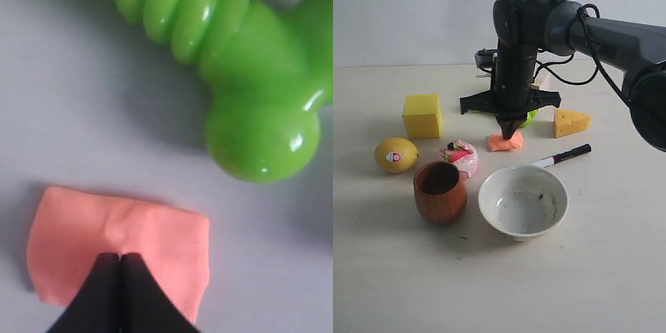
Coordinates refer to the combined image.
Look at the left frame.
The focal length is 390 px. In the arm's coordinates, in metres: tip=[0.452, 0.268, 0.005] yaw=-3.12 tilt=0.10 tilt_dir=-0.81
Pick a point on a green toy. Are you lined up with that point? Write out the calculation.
Green toy: pixel (245, 80)
Where the gripper would land: (123, 246)
Offset right in the image ~ 0.030 m
Offset up in the image ~ 0.061 m
Image right, in the arm's axes = (cos(yaw), sin(yaw)) = (cos(-3.12), sin(-3.12)) = (-1.000, -0.022)
Image up, in the arm's axes = (-sin(yaw), cos(yaw)) = (0.022, -1.000)
Move = offset right * image right + offset up * image up = 0.030 * (-1.000, -0.022) + 0.061 * (0.022, -1.000) = (-0.029, -0.062) m
Target = tip + move = (0.452, 0.268) + (-0.029, -0.062) = (0.423, 0.206) m
Length of the move = sqrt((-0.029)**2 + (-0.062)**2) = 0.068 m
Lined up (within 0.02 m)? 0.068 >= 0.02, so no
